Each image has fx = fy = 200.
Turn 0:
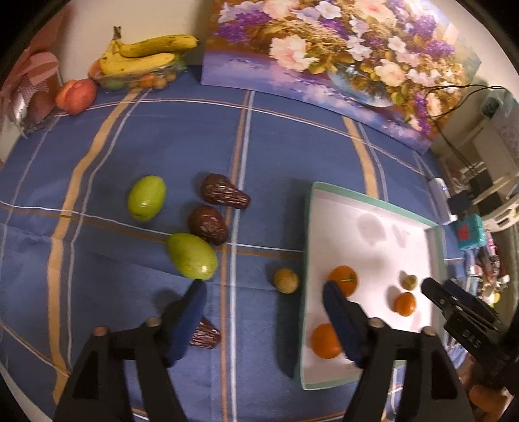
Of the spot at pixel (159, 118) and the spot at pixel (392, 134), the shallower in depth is the spot at pixel (159, 118).
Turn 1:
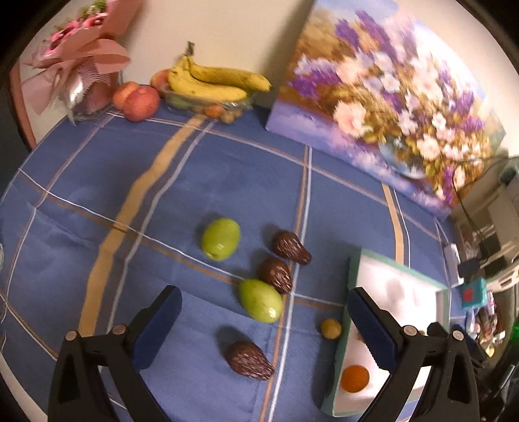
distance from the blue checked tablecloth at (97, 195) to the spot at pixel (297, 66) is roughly three hundred eighty-six millimetres
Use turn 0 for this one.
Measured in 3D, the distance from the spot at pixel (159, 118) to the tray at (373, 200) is three hundred thirty-eight millimetres.
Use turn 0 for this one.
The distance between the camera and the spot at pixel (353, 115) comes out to three hundred forty-three millimetres.
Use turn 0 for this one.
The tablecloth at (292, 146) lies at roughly two hundred seventy-two millimetres from the camera.
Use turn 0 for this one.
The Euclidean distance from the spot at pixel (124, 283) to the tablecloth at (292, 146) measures two hundred seventy-nine millimetres.
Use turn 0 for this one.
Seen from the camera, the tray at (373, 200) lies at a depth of two hundred forty-three millimetres.
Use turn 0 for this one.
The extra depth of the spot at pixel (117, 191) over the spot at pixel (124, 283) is twenty-nine millimetres.
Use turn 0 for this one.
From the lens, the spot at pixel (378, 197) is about two hundred seventy-nine millimetres away.
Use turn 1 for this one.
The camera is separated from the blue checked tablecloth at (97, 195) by two hundred thirteen millimetres.
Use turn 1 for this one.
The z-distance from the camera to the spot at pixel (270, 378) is one hundred seventy-six millimetres.
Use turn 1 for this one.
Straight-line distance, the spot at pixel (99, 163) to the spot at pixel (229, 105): two hundred fifty-six millimetres.
